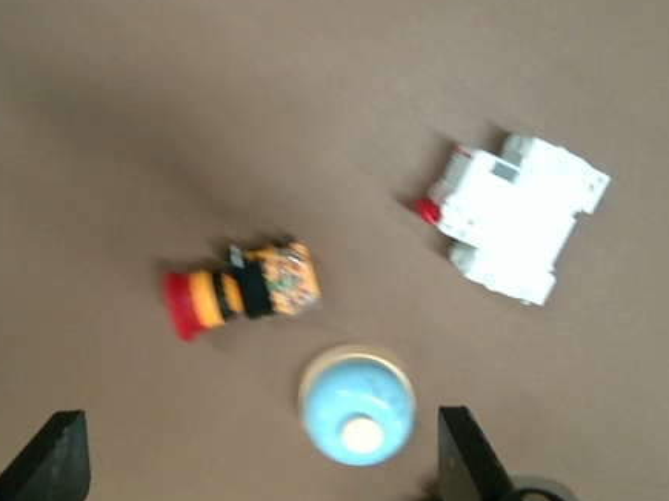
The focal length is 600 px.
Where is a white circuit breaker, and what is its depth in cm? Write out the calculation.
Location: (511, 206)
Edge pixels: (467, 277), (542, 139)
Apparent span = √((542 − 467)² + (277 − 139)²) = 157 px
Physical span ≈ 7.6 cm
Distance = focal length × physical span / apparent span = 600 × 7.6 / 157 = 29.0 cm
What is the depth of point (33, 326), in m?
0.340
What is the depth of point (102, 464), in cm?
35.6
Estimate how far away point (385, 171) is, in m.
0.324
